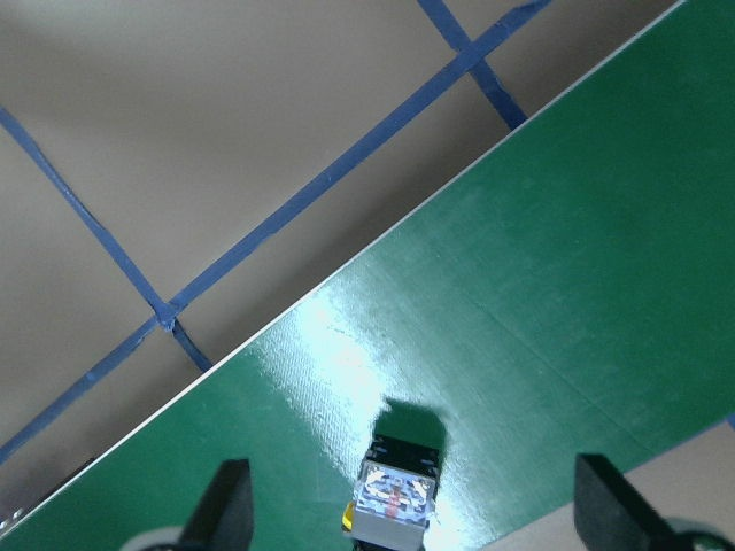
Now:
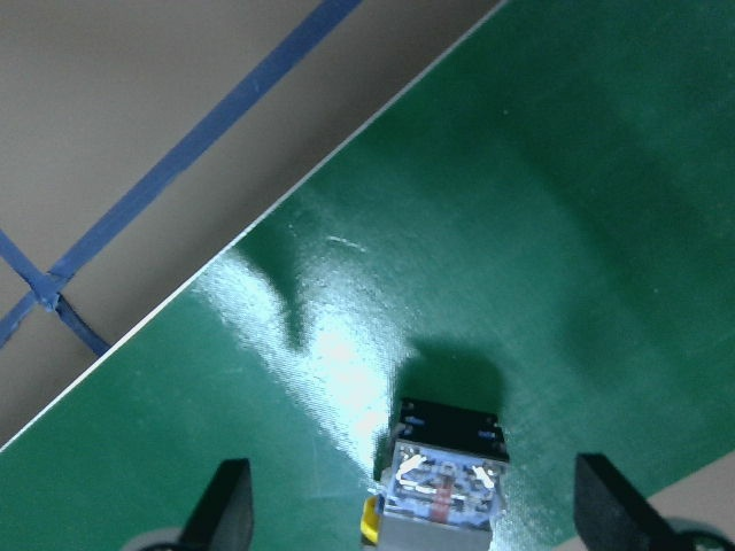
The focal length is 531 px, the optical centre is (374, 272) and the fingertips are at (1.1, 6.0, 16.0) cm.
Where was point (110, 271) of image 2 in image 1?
[214, 304]
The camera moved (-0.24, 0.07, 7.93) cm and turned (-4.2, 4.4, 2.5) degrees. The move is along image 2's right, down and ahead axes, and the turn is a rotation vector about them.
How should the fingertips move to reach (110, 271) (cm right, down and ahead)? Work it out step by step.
Same point in image 1: (214, 304)
Lens distortion: small
Corrected for the turn = (214, 304) rotated by (4.2, -4.4, -2.5) degrees = (170, 273)
Parallax in x = 170 − 110 = 60 px
Pixels from centre = 170 − 374 = -204 px
Depth = (focal length × move right − pixels from centre × move ahead) ÷ parallax = (531 × (-0.24) − (-204) × 7.93) ÷ 60 = (-127.44 − (-1617.72)) ÷ 60 = 1490.28 ÷ 60 = 24.8 cm
Right of the camera = (x − centre x) × depth ÷ focal length = (110 − 374) × 24.8 ÷ 531 = -12.3 cm
Down from the camera = (y − centre y) × depth ÷ focal length = (271 − 272) × 24.8 ÷ 531 = 0.0 cm
From the fingertips = (right, down, depth) − fingertips = (-12.3, 0.0, 24.8) − (1.1, 6.0, 16.0) = (-13.4, -6.0, 8.8) cm
Between the fingers? no
